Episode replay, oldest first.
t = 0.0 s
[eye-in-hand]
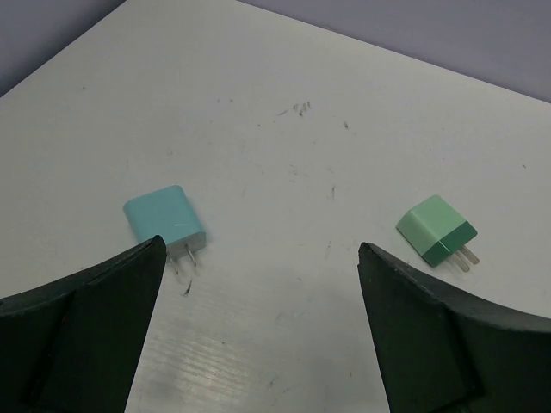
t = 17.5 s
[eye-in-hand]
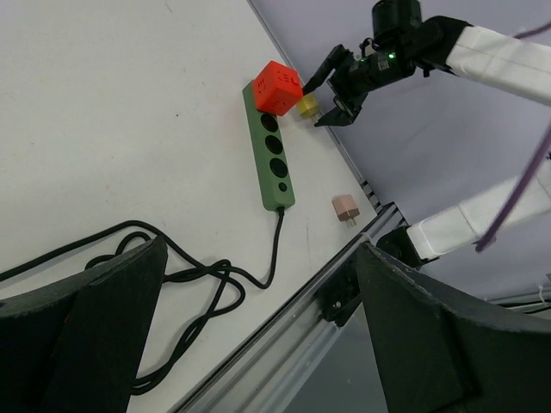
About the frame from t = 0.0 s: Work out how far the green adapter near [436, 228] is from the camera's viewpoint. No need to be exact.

About 10 inches.

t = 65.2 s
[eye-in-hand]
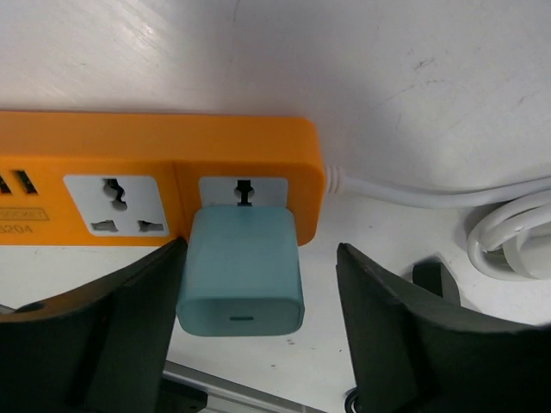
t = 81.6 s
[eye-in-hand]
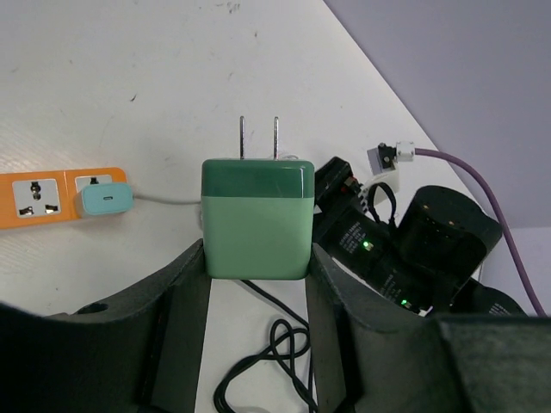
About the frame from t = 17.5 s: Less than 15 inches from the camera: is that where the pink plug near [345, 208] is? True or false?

False.

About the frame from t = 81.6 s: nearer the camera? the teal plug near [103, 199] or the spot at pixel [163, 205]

The teal plug near [103, 199].

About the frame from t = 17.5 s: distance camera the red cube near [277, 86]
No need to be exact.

About 21 inches.

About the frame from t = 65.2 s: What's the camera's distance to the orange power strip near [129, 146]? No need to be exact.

About 5 inches.

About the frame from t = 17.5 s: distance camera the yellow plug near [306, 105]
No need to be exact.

About 26 inches.

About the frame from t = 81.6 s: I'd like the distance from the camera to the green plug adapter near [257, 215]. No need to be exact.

About 5 inches.

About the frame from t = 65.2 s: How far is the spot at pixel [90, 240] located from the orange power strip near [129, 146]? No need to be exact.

About 2 inches.

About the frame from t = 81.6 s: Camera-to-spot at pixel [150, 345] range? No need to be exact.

About 3 inches.

